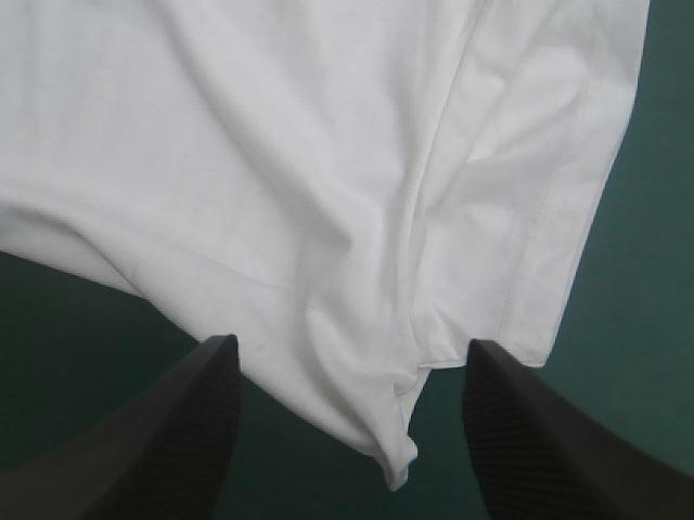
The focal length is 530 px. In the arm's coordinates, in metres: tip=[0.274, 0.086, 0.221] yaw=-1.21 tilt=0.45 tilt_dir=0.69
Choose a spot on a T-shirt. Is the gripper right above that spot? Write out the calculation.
T-shirt: at (324, 194)
Going straight down, the gripper lands at: (387, 321)
Error right in the image ~ -0.032 m
Error up in the image ~ 0.060 m
Image right, in the arm's axes = (cos(yaw), sin(yaw)) = (cos(-1.21), sin(-1.21)) = (0.353, -0.936)
Image up, in the arm's axes = (-sin(yaw), cos(yaw)) = (0.936, 0.353)
Move = error right * image right + error up * image up = -0.032 * (0.353, -0.936) + 0.060 * (0.936, 0.353) = (0.045, 0.051) m
Goal = tip + move = (0.274, 0.086) + (0.045, 0.051) = (0.319, 0.137) m
Length of the move = sqrt(0.045**2 + 0.051**2) = 0.068 m
Lined up (within 0.02 m)? 0.068 >= 0.02, so no
